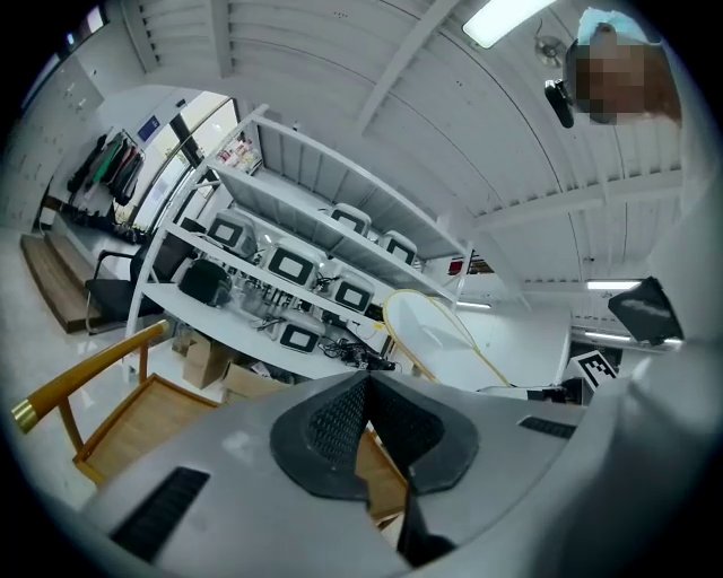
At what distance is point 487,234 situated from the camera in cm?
228.6

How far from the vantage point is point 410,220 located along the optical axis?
1.29 metres

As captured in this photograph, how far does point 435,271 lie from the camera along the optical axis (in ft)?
5.86

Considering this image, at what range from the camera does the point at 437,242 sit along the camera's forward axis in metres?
1.40

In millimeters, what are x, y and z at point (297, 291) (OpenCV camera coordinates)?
(-352, 13, 843)

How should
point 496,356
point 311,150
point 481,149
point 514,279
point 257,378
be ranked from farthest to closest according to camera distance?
point 496,356, point 514,279, point 481,149, point 311,150, point 257,378

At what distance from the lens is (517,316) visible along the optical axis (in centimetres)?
364.2

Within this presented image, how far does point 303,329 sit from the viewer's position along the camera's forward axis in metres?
1.04

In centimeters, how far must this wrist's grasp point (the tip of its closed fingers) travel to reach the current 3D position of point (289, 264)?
94.5

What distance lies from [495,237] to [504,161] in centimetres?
137.4

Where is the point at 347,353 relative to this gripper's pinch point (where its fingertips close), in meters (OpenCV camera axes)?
(-0.160, 0.469, 1.216)

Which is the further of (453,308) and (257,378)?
(453,308)

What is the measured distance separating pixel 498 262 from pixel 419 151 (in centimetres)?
211.9

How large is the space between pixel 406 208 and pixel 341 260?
73.0cm

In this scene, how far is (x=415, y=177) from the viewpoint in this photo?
68.59 inches

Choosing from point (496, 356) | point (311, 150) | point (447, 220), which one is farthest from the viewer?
point (496, 356)

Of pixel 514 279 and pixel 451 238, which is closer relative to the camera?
pixel 451 238

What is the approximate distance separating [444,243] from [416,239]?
0.27m

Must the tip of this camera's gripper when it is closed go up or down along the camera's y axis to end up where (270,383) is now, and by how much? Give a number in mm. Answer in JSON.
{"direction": "down", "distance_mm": 467}

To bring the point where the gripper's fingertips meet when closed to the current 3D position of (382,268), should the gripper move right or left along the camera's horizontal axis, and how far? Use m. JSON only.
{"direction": "right", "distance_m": 0.121}

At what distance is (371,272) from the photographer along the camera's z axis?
64.13 inches

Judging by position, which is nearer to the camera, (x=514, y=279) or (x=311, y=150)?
(x=311, y=150)

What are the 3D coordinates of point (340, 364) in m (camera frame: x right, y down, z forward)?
(-0.192, 0.562, 1.216)

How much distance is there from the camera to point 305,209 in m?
0.85

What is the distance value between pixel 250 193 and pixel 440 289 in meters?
1.50

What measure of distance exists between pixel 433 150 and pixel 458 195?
71.8 cm

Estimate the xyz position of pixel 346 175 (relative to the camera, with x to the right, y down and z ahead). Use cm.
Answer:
(-14.1, -80.2, 107.0)
